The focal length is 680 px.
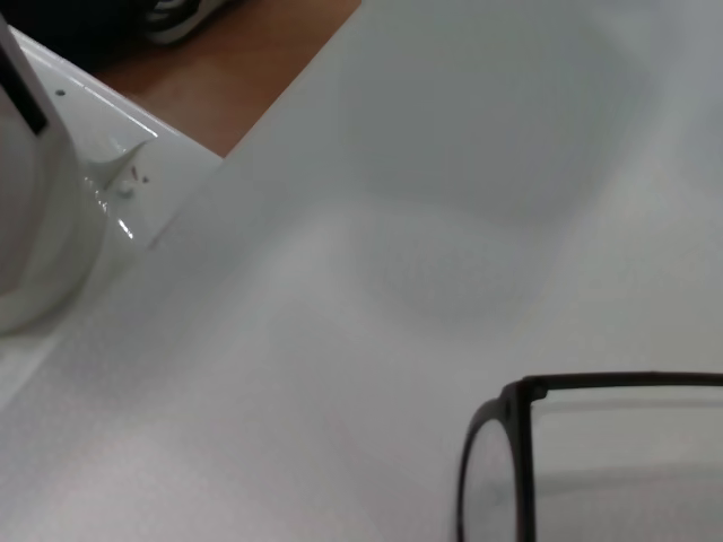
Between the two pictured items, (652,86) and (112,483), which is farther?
(652,86)

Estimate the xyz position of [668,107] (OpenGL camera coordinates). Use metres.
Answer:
(0.106, 0.059, -0.246)

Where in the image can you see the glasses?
(522, 442)

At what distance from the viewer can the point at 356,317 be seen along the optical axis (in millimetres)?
211

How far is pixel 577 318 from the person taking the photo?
0.222 metres

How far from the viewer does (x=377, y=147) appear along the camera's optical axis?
22.5cm

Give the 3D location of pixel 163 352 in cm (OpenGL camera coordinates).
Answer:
(-6.0, -2.3, -20.0)

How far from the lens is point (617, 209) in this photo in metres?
0.234

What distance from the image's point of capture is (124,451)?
19.2cm

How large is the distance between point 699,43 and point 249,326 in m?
0.193

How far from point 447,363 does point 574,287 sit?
50 mm

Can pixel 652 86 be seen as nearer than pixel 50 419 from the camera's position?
No

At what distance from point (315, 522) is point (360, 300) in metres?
0.066

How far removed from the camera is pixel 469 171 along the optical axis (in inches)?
8.99

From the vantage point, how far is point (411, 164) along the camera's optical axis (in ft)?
0.741

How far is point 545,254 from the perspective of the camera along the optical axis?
0.226 m

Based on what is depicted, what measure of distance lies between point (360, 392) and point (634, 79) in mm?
149
